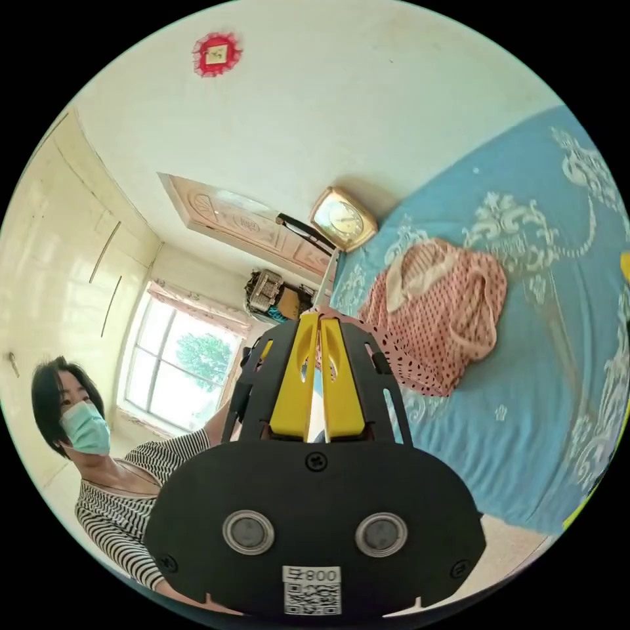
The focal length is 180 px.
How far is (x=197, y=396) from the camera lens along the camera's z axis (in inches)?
97.82

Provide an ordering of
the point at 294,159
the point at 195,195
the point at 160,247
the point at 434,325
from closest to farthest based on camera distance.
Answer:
the point at 434,325
the point at 294,159
the point at 195,195
the point at 160,247

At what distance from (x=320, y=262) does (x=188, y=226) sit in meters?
1.479

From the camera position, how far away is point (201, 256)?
236.2cm

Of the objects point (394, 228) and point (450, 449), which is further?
point (394, 228)

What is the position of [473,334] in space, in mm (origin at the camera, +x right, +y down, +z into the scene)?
(264, 25, 243)

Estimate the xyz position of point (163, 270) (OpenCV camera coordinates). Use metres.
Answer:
(-2.382, -0.761, 2.170)

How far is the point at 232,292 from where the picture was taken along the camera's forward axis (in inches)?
99.19

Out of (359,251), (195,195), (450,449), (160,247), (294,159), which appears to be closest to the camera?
(450,449)

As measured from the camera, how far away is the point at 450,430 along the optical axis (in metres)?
0.215

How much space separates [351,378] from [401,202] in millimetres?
843

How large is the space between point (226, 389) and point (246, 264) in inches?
73.27

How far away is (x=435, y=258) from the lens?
0.393 meters

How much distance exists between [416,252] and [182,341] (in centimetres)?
321.9

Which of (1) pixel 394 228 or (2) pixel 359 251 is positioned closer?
(1) pixel 394 228

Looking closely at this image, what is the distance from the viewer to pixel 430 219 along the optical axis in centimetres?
44.1

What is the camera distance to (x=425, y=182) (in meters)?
0.494

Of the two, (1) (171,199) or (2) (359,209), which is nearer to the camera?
(2) (359,209)

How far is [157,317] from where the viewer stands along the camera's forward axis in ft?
7.744

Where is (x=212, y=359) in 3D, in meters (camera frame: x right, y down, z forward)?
(-1.666, 0.626, 2.579)

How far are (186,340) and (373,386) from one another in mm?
3228

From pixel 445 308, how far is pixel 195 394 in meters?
3.370

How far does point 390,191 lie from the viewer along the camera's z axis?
616mm
